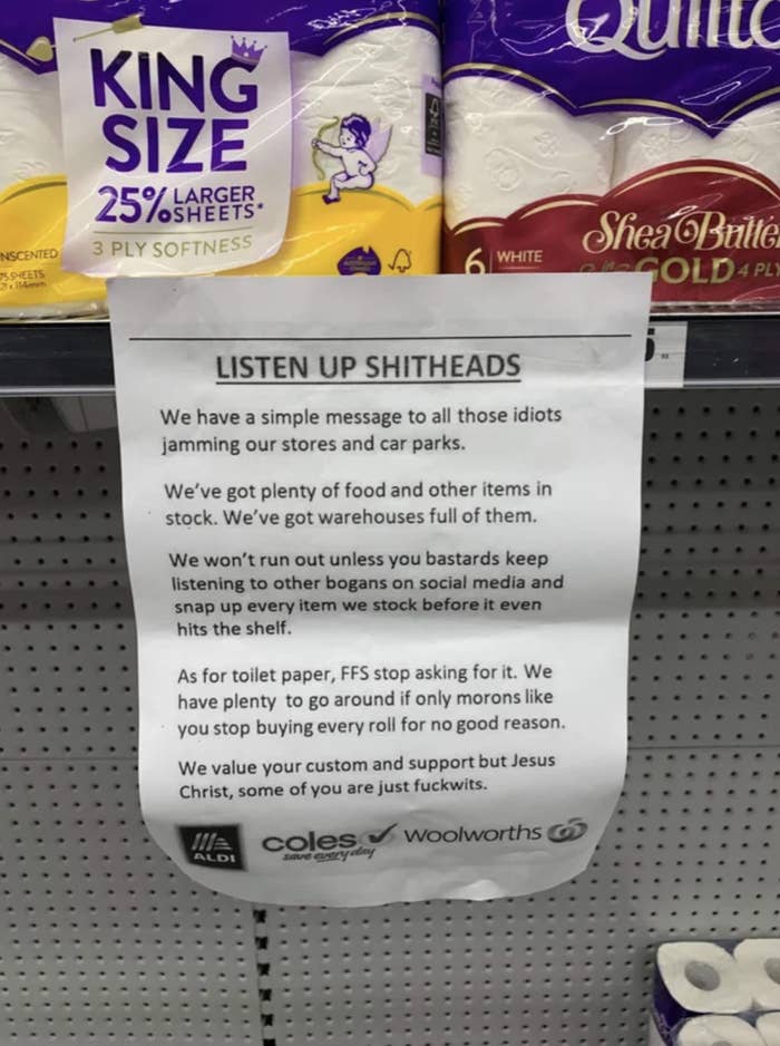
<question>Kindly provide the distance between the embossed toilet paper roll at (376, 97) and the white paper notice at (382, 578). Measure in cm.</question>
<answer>19.9</answer>
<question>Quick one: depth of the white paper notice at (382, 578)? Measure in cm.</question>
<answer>49.2</answer>
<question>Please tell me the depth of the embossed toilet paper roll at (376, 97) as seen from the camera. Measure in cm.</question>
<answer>46.7</answer>
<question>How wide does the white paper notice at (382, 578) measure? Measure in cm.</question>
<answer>21.4</answer>
